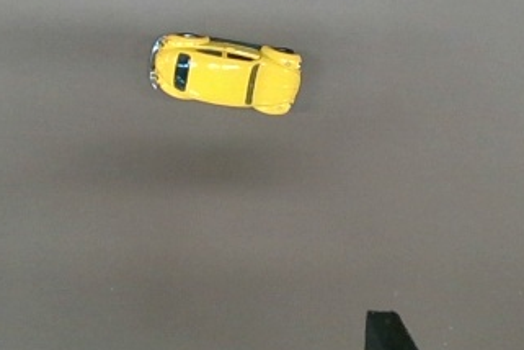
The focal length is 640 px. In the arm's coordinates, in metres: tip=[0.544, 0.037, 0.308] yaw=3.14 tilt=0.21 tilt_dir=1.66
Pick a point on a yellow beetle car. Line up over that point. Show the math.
Yellow beetle car: at (221, 71)
Where the gripper would land: (196, 54)
Offset right in the picture ≈ 0.016 m
Offset up in the picture ≈ -0.011 m
Picture right, in the arm's axes = (cos(yaw), sin(yaw)) = (cos(3.14), sin(3.14)) = (-1.000, 0.002)
Picture up, in the arm's axes = (-sin(yaw), cos(yaw)) = (-0.002, -1.000)
Move = offset right · picture right + offset up · picture up = 0.016 · (-1.000, 0.002) + (-0.011) · (-0.002, -1.000) = (-0.016, 0.011) m
Goal = tip + move = (0.544, 0.037) + (-0.016, 0.011) = (0.528, 0.048) m
Length of the move = √((-0.016)² + 0.011²) = 0.019 m
Lined up before the move (within 0.02 m)? 0.019 < 0.02, so yes
